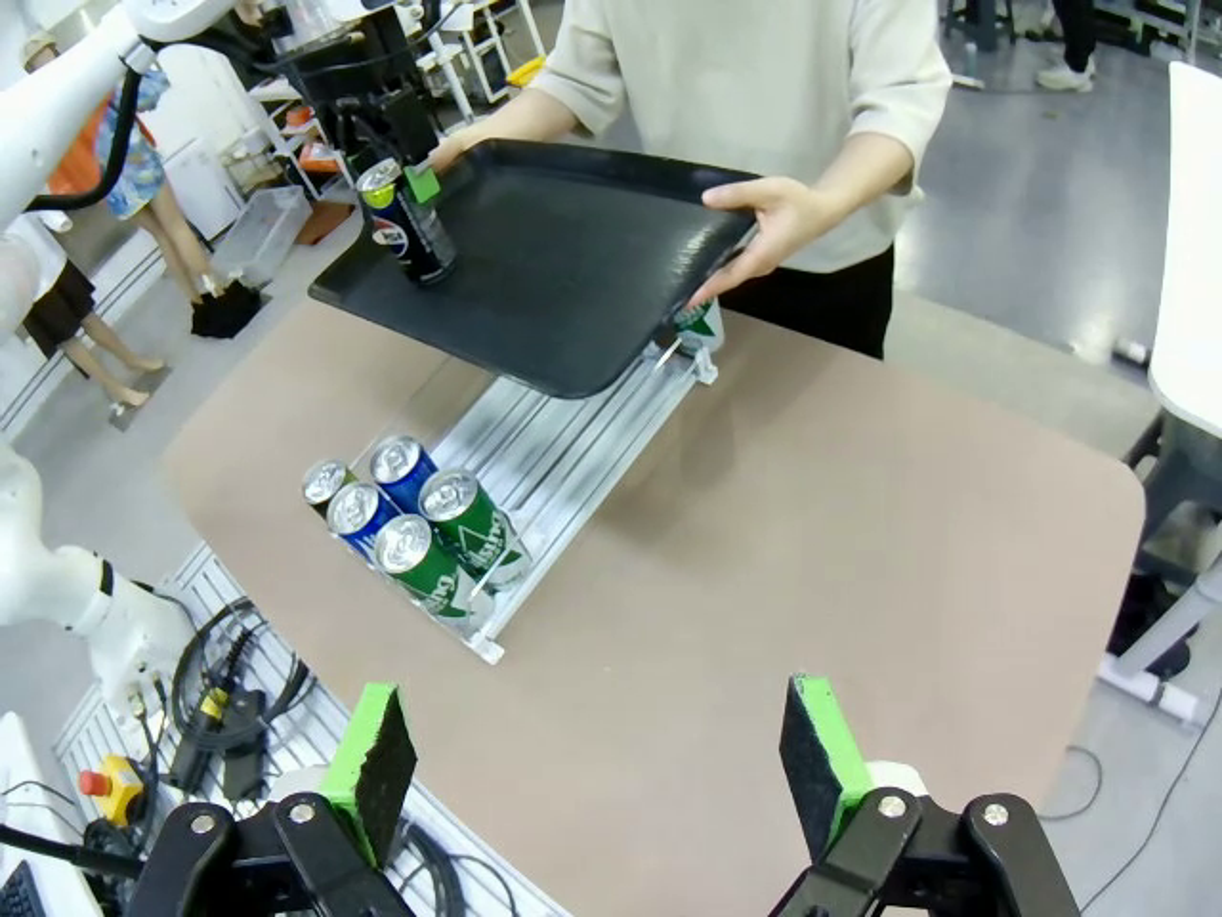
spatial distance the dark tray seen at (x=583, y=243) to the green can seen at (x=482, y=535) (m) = 0.274
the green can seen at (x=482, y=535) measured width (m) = 0.051
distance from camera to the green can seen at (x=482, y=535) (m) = 0.559
